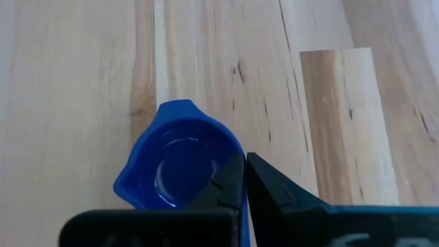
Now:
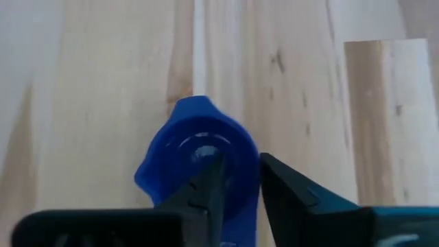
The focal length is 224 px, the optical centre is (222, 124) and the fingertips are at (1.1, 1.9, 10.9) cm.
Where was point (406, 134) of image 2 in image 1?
[359, 136]
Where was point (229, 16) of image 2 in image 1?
[190, 27]
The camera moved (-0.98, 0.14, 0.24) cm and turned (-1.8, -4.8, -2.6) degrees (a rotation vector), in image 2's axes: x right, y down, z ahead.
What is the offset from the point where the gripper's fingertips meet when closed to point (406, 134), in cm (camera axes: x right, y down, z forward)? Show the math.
In image 1: (359, 136)
Lens distortion: small
With the camera's turn undone = (359, 136) rotated by (1.8, 4.8, 2.6) degrees = (385, 136)
Parallax in x = 385 - 406 = -21 px
Pixels from centre = 385 - 222 = 163 px
Depth = (focal length * move right - pixels from centre * move ahead) / parallax = (224 * (-0.98) - 163 * 0.24) / (-21) = (-219.52 - 39.12) / (-21) = -258.64 / (-21) = 12.3 cm
Right of the camera: about 10.3 cm
Down from the camera: about 0.6 cm
Offset = (right, down, depth) - fingertips = (10.3, 0.6, 12.3) - (1.1, 1.9, 10.9) = (9.2, -1.3, 1.4) cm
Is that point where the fingertips would close? no
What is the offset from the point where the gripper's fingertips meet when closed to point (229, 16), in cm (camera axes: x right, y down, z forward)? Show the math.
In image 1: (190, 27)
Lens distortion: small
With the camera's turn undone = (190, 27) rotated by (1.8, 4.8, 2.6) degrees = (213, 18)
Parallax in x = 213 - 229 = -16 px
Pixels from centre = 213 - 222 = -9 px
Depth = (focal length * move right - pixels from centre * move ahead) / parallax = (224 * (-0.98) - (-9) * 0.24) / (-16) = (-219.52 - (-2.16)) / (-16) = -217.36 / (-16) = 13.6 cm
Right of the camera = (x - centre x) * depth / focal length = (229 - 222) * 13.6 / 224 = 0.4 cm
Down from the camera = (y - centre y) * depth / focal length = (16 - 124) * 13.6 / 224 = -6.6 cm
Offset = (right, down, depth) - fingertips = (0.4, -6.6, 13.6) - (1.1, 1.9, 10.9) = (-0.7, -8.5, 2.7) cm
Is that point where the fingertips would close? no
